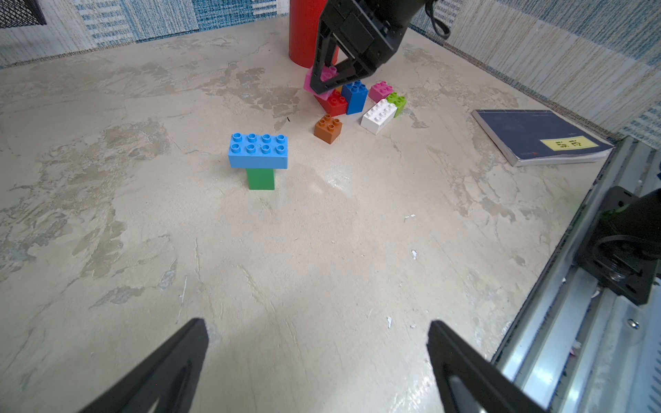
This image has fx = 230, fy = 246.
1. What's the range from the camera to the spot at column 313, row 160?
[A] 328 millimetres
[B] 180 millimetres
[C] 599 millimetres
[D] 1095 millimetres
A
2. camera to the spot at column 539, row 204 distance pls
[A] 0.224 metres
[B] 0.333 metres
B
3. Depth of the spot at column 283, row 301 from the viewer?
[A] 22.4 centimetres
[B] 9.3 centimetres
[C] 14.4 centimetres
A
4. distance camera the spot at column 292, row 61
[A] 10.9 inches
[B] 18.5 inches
B
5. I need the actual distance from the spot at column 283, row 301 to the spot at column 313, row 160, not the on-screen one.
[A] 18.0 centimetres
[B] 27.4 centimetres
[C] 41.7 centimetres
A
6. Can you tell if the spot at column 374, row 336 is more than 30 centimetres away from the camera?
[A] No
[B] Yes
A
